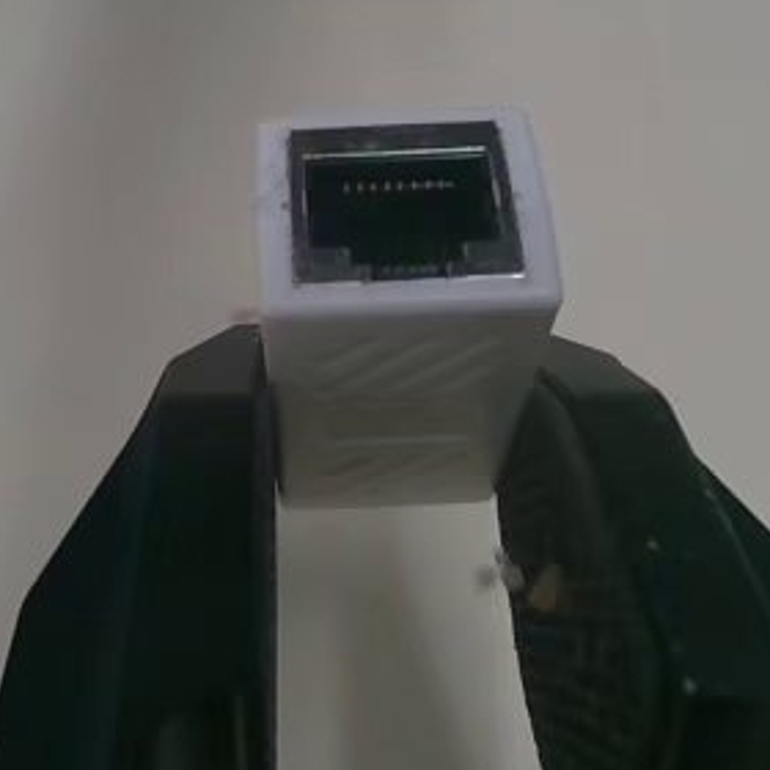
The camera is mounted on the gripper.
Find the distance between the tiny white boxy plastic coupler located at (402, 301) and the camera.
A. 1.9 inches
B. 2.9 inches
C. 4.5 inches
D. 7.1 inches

B

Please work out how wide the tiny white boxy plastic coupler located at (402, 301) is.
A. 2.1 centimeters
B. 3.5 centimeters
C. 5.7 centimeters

A

